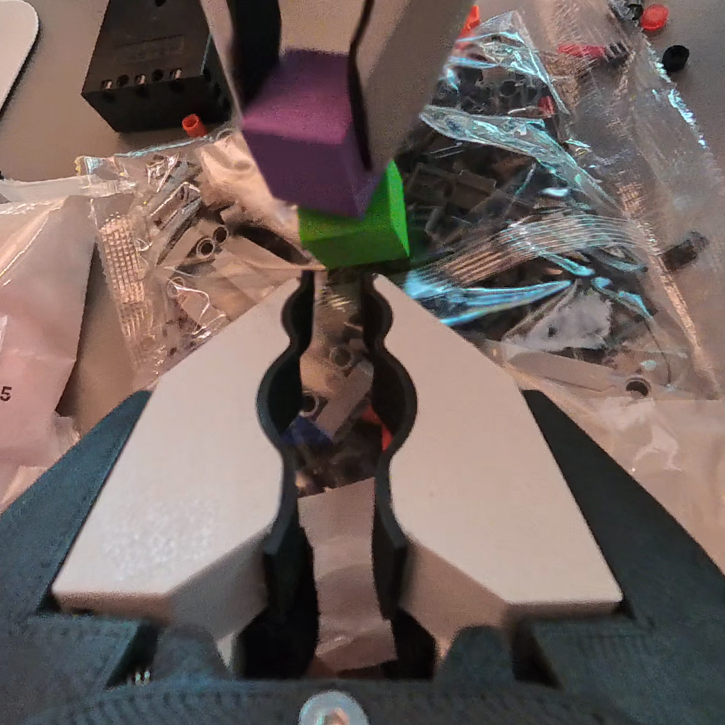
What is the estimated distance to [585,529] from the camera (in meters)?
0.074

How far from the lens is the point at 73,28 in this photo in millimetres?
271

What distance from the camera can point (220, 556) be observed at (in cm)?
6.8

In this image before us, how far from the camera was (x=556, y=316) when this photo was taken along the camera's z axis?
14.9 cm

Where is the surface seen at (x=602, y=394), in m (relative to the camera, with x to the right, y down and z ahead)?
(0.059, 0.007, 0.141)

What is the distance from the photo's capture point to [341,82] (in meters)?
0.117

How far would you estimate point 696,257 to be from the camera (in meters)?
0.158

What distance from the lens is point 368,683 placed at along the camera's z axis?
0.177ft

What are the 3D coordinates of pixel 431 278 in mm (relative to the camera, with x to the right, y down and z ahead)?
(19, -24, 158)

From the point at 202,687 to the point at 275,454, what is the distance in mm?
34

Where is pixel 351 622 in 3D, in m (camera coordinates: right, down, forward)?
(-0.003, 0.063, 0.140)

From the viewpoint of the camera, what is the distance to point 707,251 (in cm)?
15.9

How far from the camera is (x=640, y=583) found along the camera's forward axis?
6.8 cm
